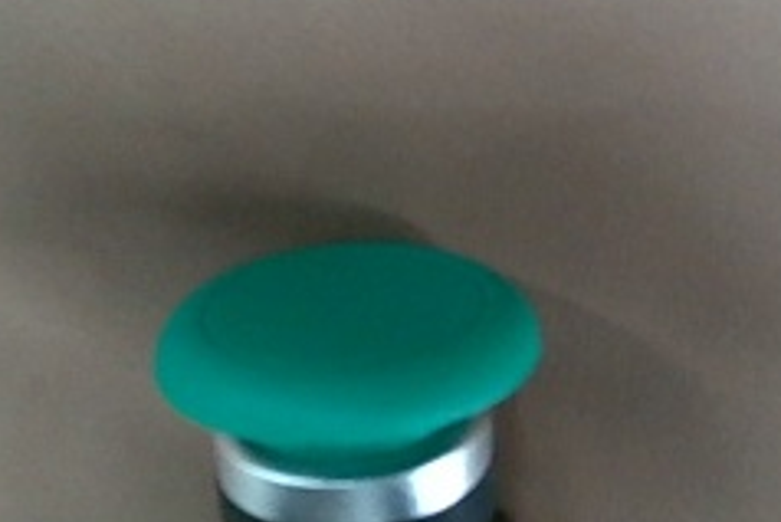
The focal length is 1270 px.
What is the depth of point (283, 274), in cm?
13.5
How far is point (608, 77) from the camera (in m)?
0.14
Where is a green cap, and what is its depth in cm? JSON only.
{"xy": [349, 359], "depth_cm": 12.3}
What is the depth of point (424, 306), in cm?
13.0
